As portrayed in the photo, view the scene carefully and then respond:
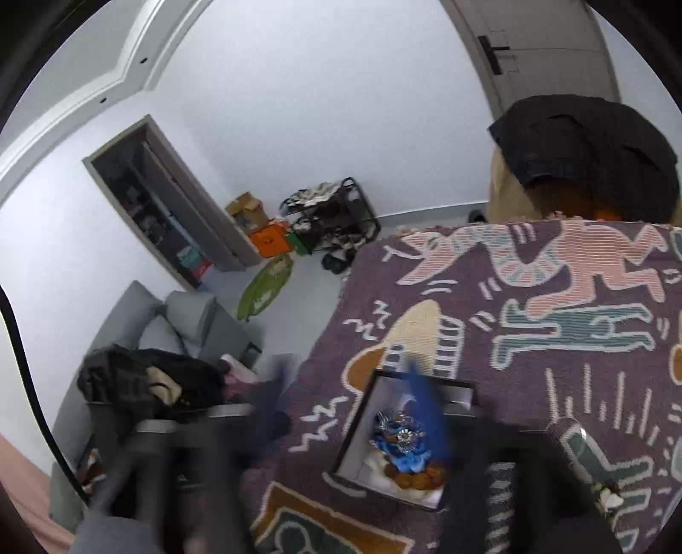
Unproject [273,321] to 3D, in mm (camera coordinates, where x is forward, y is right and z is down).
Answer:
(1858, -519, 204)

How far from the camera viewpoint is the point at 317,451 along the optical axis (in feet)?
0.902

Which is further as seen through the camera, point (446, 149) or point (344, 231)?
point (344, 231)

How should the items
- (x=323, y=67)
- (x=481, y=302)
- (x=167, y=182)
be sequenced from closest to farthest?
1. (x=481, y=302)
2. (x=323, y=67)
3. (x=167, y=182)

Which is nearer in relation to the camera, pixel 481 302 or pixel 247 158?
pixel 481 302

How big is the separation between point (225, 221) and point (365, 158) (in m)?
1.561

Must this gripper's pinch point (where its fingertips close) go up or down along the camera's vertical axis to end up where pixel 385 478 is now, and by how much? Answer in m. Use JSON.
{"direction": "down", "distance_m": 0.138}

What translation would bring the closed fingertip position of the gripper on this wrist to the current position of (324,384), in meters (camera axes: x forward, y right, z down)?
(0.207, -0.029, 0.085)

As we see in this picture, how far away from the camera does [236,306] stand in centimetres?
233.1

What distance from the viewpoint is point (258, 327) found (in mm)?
1900

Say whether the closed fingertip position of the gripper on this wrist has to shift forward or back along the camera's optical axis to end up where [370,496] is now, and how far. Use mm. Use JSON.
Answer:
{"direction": "forward", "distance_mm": 81}

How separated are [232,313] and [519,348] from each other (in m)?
2.393

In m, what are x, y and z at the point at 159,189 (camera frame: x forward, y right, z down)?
(2.204, -2.053, -1.151)

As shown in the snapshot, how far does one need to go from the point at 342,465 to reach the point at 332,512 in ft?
0.248

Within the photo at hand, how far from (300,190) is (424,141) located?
105.9 cm

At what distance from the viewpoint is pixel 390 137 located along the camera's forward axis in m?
1.412

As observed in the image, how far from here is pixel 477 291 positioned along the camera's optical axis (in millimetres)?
325

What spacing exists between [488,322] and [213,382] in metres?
1.107

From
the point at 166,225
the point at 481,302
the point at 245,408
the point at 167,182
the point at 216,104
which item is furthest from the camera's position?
the point at 166,225

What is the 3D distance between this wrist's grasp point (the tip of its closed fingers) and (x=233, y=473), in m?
0.085

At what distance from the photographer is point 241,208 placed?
2.253 m

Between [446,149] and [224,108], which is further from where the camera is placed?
[224,108]

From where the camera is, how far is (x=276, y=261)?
2.541 metres

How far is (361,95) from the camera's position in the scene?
124.5cm

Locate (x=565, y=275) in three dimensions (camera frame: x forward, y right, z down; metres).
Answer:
(0.258, 0.293, -0.023)

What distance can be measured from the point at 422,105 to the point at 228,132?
155.7 cm

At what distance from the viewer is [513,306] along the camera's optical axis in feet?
0.917
